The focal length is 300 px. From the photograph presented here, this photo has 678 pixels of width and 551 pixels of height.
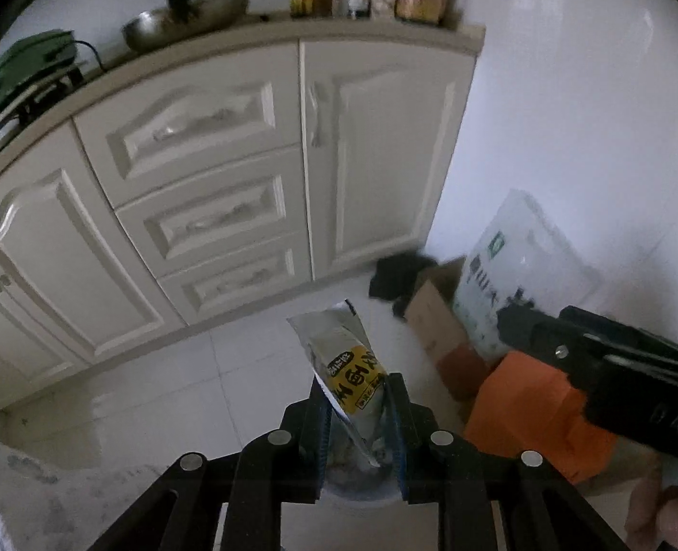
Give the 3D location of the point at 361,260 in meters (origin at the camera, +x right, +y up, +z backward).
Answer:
(0.050, 0.033, -0.674)

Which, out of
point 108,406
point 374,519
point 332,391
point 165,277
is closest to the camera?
point 332,391

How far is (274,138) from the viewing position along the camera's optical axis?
379 mm

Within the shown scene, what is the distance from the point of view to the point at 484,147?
1.706 feet

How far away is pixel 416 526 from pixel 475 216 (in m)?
0.762

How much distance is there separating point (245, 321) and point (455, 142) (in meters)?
0.593

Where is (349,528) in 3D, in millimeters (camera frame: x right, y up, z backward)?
(18, -598, -535)

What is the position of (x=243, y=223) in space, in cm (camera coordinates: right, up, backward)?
(-15.3, 8.5, -46.8)

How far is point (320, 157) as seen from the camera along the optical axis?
0.433 meters

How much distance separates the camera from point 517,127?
450mm

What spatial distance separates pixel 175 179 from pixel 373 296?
0.591 meters

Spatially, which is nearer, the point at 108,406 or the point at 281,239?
the point at 281,239

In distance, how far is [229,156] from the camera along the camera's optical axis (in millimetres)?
370

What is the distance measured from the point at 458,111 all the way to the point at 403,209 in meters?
0.231

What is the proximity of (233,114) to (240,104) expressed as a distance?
0.054ft

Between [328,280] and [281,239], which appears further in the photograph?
[328,280]

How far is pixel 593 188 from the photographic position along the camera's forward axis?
366mm

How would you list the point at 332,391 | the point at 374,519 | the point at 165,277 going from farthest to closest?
the point at 374,519
the point at 165,277
the point at 332,391

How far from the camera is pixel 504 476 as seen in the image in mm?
55

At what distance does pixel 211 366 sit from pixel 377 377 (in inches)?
29.77

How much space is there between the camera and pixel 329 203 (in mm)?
510

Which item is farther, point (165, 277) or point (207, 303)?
point (207, 303)

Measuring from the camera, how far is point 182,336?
0.615 metres
